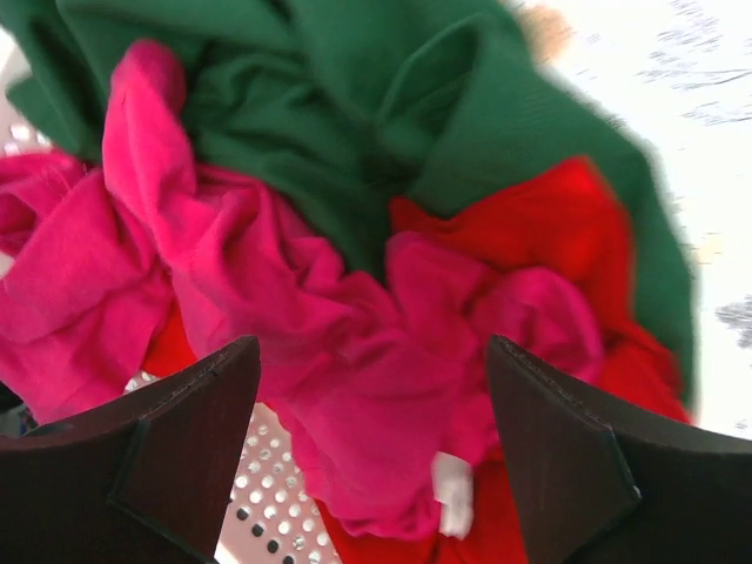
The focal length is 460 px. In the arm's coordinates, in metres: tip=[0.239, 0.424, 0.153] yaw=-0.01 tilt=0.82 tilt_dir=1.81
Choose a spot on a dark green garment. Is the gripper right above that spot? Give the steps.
Dark green garment: at (353, 94)
Where the gripper would land: (384, 336)
Error right in the image ~ -0.011 m
Error up in the image ~ 0.084 m
Image right, in the arm's axes = (cos(yaw), sin(yaw)) = (cos(-0.01), sin(-0.01)) = (1.000, -0.010)
Image up, in the arm's axes = (-sin(yaw), cos(yaw)) = (0.010, 1.000)
Move = error right * image right + error up * image up = -0.011 * (1.000, -0.010) + 0.084 * (0.010, 1.000) = (-0.010, 0.084) m
Target = tip + move = (0.239, 0.424) + (-0.010, 0.084) = (0.229, 0.508) m
Length of the move = sqrt((-0.010)**2 + 0.084**2) = 0.085 m
Lined up (within 0.02 m)? 0.085 >= 0.02, so no
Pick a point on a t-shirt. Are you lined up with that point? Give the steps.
T-shirt: at (294, 306)
Where the gripper would land: (384, 336)
Error right in the image ~ -0.029 m
Error up in the image ~ 0.012 m
Image right, in the arm's axes = (cos(yaw), sin(yaw)) = (cos(-0.01), sin(-0.01)) = (1.000, -0.010)
Image up, in the arm's axes = (-sin(yaw), cos(yaw)) = (0.010, 1.000)
Move = error right * image right + error up * image up = -0.029 * (1.000, -0.010) + 0.012 * (0.010, 1.000) = (-0.029, 0.012) m
Target = tip + move = (0.239, 0.424) + (-0.029, 0.012) = (0.210, 0.436) m
Length of the move = sqrt((-0.029)**2 + 0.012**2) = 0.031 m
Lined up (within 0.02 m)? 0.031 >= 0.02, so no
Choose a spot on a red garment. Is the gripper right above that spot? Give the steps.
Red garment: at (564, 223)
Where the gripper would land: (384, 336)
Error right in the image ~ 0.061 m
Error up in the image ~ 0.040 m
Image right, in the arm's axes = (cos(yaw), sin(yaw)) = (cos(-0.01), sin(-0.01)) = (1.000, -0.010)
Image up, in the arm's axes = (-sin(yaw), cos(yaw)) = (0.010, 1.000)
Move = error right * image right + error up * image up = 0.061 * (1.000, -0.010) + 0.040 * (0.010, 1.000) = (0.061, 0.039) m
Target = tip + move = (0.239, 0.424) + (0.061, 0.039) = (0.300, 0.463) m
Length of the move = sqrt(0.061**2 + 0.039**2) = 0.072 m
Lined up (within 0.02 m)? 0.072 >= 0.02, so no
